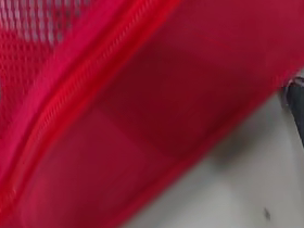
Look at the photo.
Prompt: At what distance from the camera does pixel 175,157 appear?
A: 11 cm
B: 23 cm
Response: A

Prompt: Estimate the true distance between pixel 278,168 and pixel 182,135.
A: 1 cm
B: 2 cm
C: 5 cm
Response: B

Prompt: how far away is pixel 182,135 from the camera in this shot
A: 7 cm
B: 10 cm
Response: B

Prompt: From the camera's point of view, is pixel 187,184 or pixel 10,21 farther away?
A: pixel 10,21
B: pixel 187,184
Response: A

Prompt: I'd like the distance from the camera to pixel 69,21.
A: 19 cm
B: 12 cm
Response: B

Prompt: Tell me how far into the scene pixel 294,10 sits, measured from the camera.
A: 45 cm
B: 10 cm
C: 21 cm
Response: B

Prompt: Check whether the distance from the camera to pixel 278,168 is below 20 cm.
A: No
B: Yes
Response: B

